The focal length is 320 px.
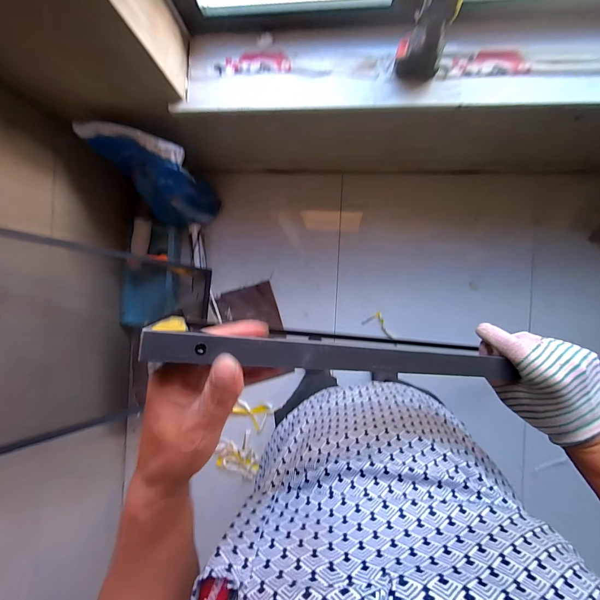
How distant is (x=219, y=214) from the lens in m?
1.430

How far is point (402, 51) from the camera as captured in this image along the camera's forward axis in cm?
81.0

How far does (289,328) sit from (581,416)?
3.727 feet

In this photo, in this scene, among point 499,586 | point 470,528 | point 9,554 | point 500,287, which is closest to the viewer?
point 499,586

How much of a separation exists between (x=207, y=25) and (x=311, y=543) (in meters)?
1.155

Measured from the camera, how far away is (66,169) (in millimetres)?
1081

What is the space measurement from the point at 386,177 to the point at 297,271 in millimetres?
532

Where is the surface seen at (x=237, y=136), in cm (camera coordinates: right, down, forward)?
(-25.2, -65.9, 129.5)

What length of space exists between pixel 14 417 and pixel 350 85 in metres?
1.324

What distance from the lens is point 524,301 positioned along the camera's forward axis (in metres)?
1.268

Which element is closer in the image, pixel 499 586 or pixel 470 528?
pixel 499 586

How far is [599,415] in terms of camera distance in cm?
32.2

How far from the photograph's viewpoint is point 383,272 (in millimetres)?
1423

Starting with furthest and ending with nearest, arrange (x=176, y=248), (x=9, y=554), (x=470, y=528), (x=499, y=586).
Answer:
(x=176, y=248), (x=9, y=554), (x=470, y=528), (x=499, y=586)

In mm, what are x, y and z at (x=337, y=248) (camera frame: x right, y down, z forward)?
(162, -223, 1388)

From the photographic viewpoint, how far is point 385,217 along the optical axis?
4.525 feet

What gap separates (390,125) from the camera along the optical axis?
1198 mm

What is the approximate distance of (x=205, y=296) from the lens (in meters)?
1.420

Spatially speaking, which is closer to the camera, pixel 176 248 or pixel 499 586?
pixel 499 586

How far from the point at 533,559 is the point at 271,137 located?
141.8 cm

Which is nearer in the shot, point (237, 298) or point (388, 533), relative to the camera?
point (388, 533)

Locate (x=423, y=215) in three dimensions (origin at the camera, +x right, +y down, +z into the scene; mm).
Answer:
(513, -350, 1334)

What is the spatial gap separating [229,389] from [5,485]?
42.49 inches
